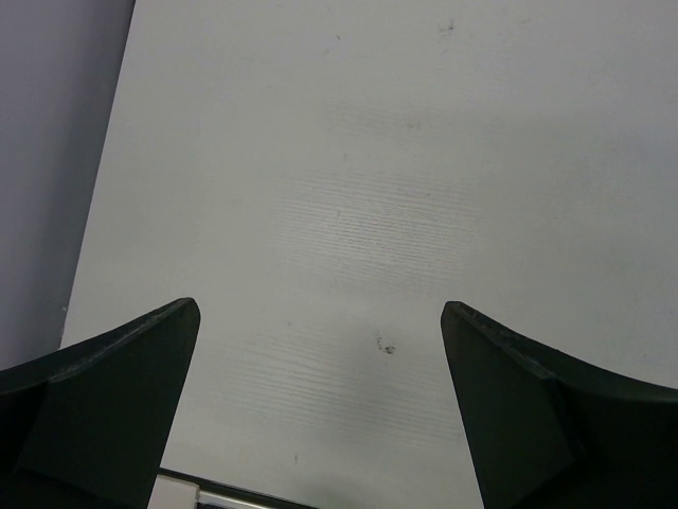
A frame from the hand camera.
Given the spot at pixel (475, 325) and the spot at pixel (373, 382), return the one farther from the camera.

Farther: the spot at pixel (373, 382)

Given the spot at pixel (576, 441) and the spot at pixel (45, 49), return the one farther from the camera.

Farther: the spot at pixel (45, 49)

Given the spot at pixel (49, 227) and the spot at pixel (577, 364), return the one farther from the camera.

Farther: the spot at pixel (49, 227)

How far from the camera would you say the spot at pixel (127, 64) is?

The depth is 37.7 cm.

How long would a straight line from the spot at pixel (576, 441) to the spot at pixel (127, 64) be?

The distance is about 44.0 cm.

